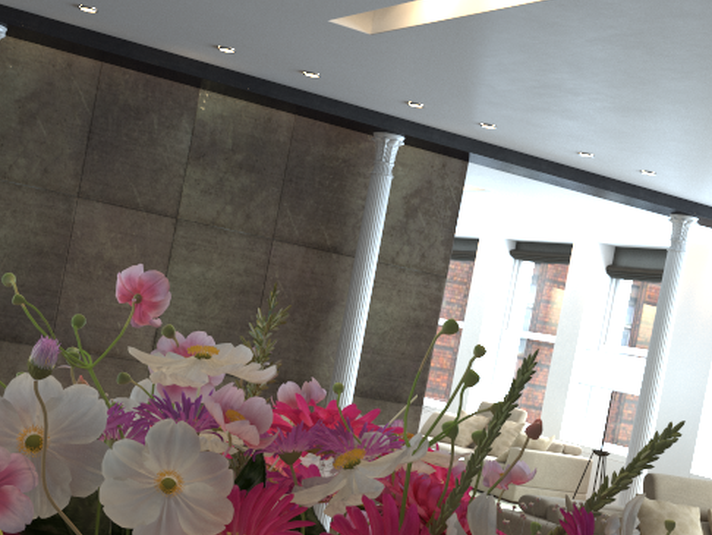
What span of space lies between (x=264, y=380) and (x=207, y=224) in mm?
8425

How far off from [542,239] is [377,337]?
682cm

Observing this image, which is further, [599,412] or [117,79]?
[599,412]

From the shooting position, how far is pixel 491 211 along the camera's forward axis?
14094 mm

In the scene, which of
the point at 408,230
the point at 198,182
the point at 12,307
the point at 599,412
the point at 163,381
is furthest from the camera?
the point at 599,412

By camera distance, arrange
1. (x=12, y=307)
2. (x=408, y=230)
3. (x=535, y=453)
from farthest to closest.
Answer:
(x=535, y=453) > (x=408, y=230) > (x=12, y=307)

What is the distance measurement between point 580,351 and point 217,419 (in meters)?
15.0

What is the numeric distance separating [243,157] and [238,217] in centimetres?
42

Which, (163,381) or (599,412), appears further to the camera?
(599,412)

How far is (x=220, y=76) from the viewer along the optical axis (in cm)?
848

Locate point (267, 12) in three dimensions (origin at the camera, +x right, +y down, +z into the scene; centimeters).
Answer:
(-46, -130, 675)

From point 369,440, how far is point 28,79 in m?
8.08

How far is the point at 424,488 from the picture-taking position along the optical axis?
1.89 feet

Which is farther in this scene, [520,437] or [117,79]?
[520,437]

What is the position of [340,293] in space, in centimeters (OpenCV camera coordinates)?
(-11, 20, 954)

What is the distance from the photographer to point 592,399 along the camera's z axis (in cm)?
1528

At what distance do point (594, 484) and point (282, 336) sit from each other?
640 cm

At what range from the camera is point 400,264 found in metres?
9.80

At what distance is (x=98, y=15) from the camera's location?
755cm

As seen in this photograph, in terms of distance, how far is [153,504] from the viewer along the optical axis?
1.63 ft

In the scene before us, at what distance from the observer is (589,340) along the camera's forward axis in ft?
50.1

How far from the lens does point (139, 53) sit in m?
8.19

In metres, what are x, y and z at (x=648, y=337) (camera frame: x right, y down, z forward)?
(3.27, 0.80, 14.78)
